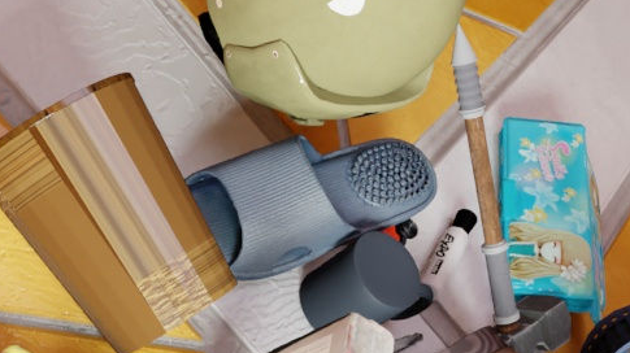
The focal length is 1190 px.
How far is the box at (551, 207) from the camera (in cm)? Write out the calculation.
Edge pixels: (549, 120), (571, 312)
True span ≈ 20.2 cm
Apparent span = √((571 − 549)² + (312 − 120)²) = 193 px
Distance = focal length × true span ÷ apparent span = 1190 × 20.2 ÷ 193 = 124.5 cm
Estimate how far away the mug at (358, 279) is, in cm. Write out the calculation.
Edge pixels: (307, 321), (413, 258)
True span ≈ 10.5 cm
Apparent span = √((413 − 307)² + (321 − 258)²) = 123 px
Distance = focal length × true span ÷ apparent span = 1190 × 10.5 ÷ 123 = 101.6 cm
